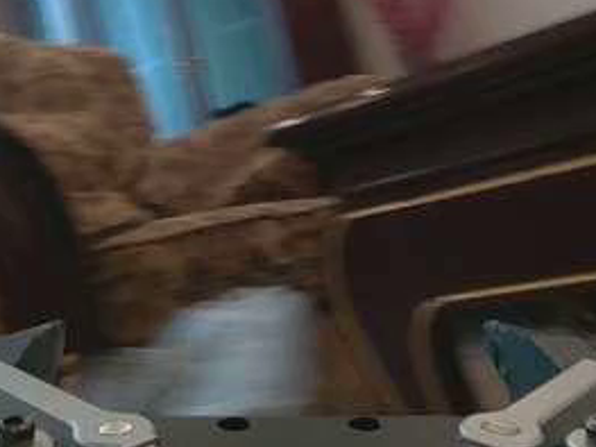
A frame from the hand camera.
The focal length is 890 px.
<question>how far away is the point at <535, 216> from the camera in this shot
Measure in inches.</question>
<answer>Roughly 29.6 inches from the viewpoint.</answer>
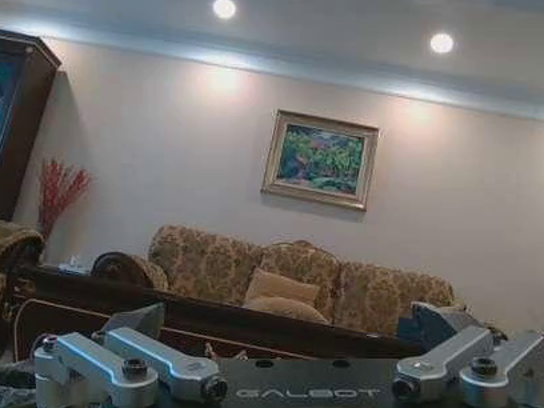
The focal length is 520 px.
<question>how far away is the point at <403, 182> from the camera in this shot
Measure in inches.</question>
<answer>Roughly 154.2 inches from the viewpoint.</answer>
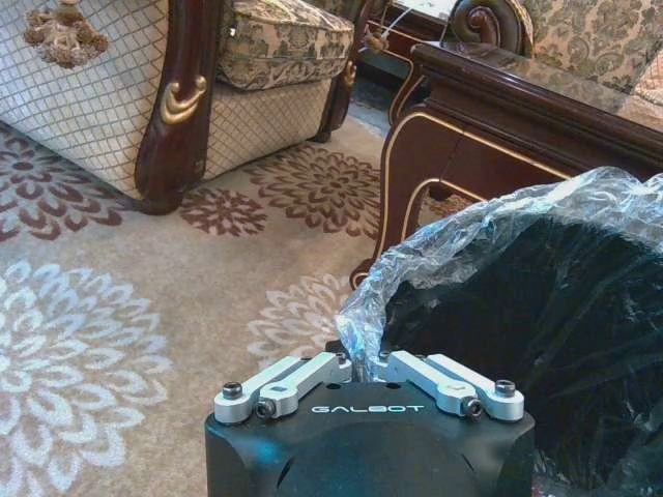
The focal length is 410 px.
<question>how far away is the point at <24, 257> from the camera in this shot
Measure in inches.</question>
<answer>Roughly 28.7 inches from the viewpoint.</answer>
